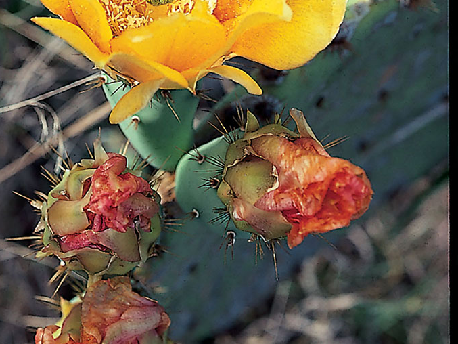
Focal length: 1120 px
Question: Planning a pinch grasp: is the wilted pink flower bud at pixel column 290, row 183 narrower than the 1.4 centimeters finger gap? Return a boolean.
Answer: false

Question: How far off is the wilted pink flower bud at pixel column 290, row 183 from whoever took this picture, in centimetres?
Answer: 22.6 centimeters

